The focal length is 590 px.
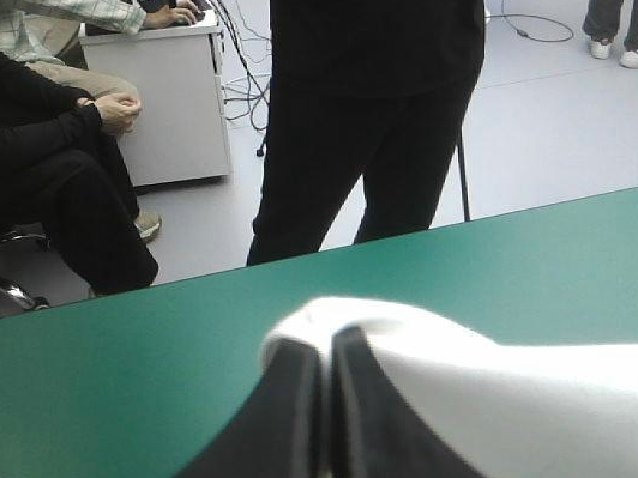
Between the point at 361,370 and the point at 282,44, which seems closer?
the point at 361,370

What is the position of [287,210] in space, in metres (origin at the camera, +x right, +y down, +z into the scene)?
(-0.060, -0.055, 1.115)

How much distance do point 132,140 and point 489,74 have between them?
5.487 ft

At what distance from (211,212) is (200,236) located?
0.424 feet

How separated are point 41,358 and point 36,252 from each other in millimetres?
1675

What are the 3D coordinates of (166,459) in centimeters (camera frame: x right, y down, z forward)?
(-13.9, 20.1, 55.5)

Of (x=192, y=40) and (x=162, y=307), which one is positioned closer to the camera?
(x=162, y=307)

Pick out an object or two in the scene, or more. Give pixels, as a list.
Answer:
- T-shirt (521, 410)

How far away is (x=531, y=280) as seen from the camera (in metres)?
0.693

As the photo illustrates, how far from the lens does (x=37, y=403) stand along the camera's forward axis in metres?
0.602

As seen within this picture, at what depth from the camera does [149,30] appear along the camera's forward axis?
6.100ft

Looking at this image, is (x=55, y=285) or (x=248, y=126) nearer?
(x=55, y=285)

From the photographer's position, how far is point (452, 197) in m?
2.042

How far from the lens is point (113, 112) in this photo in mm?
1706

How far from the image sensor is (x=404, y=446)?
0.076m

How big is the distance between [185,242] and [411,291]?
1.504m

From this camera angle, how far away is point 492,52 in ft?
9.643

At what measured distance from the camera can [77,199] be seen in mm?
1456
